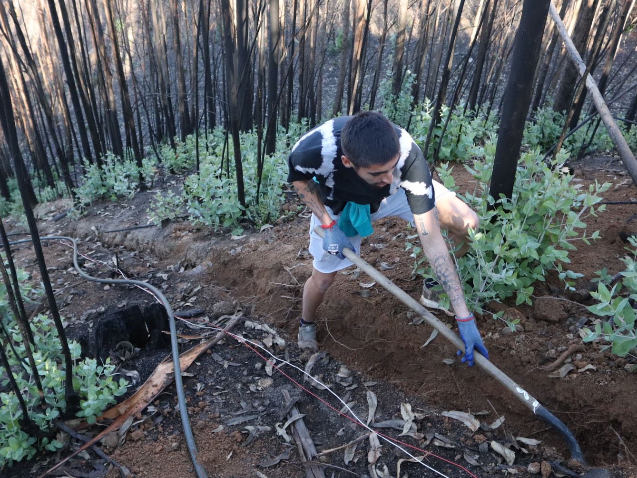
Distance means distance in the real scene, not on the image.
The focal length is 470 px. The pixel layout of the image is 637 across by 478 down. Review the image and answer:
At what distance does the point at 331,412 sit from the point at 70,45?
15.3 ft

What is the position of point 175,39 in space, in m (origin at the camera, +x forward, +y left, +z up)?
(6.27, 1.87, 2.61)

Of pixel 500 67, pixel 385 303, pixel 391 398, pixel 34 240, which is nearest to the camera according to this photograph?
pixel 34 240

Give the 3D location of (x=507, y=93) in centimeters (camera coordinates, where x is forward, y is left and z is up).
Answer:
(253, -103, 80)

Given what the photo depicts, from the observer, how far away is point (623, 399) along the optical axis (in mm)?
2143

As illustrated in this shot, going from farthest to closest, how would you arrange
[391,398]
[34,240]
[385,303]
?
[385,303], [391,398], [34,240]

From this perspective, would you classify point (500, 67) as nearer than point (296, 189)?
No

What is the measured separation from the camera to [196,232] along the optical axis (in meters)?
4.55

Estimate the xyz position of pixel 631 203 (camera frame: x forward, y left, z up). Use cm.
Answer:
(332, -228, 26)

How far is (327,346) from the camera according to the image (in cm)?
312

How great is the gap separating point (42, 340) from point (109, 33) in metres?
4.73

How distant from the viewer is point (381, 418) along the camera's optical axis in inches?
96.6

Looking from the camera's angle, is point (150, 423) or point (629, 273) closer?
point (629, 273)

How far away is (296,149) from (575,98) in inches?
78.4

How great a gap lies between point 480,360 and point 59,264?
13.1 ft

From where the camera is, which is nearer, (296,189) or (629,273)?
(629,273)

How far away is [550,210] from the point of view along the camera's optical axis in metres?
2.54

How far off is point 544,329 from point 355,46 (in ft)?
11.2

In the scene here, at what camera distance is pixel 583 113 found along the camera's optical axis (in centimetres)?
676

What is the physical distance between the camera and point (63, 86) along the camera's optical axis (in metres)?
6.71

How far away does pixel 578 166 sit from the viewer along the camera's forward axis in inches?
193

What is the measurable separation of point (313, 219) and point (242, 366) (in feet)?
3.31

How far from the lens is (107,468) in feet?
7.03
